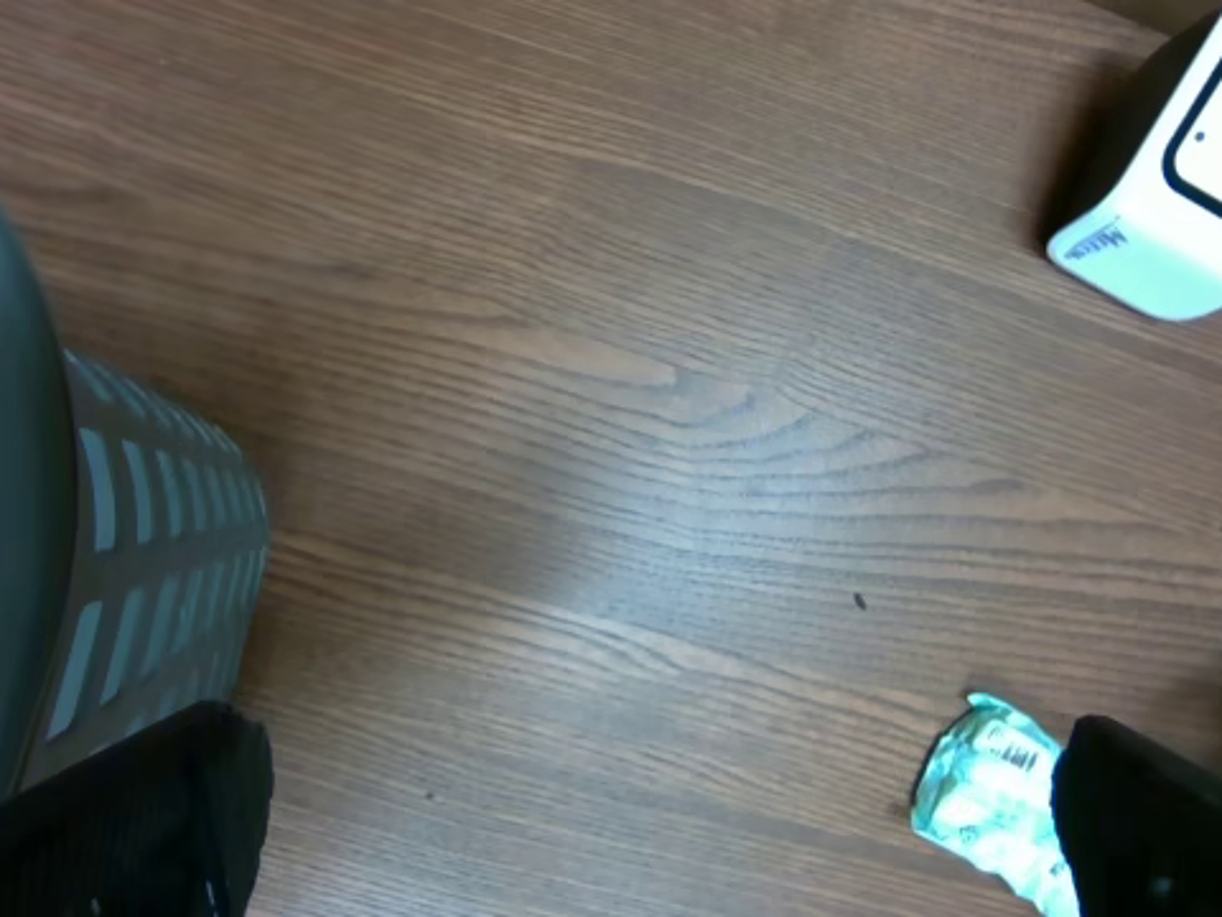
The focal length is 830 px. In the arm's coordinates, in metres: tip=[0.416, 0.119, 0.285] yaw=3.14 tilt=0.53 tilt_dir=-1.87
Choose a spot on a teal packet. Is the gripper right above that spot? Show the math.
Teal packet: pixel (981, 813)
Where the gripper would land: (544, 563)
Gap right in the picture ≈ 0.208 m
Gap up in the picture ≈ -0.120 m
Picture right, in the arm's axes = (cos(yaw), sin(yaw)) = (cos(3.14), sin(3.14)) = (-1.000, 0.002)
Picture up, in the arm's axes = (-sin(yaw), cos(yaw)) = (-0.002, -1.000)
Move = gap right × picture right + gap up × picture up = 0.208 × (-1.000, 0.002) + (-0.120) × (-0.002, -1.000) = (-0.208, 0.120) m
Goal = tip + move = (0.416, 0.119) + (-0.208, 0.120) = (0.208, 0.239) m
Length of the move = √((-0.208)² + 0.120²) = 0.240 m
Lined up (within 0.02 m)? 0.240 ≥ 0.02, so no
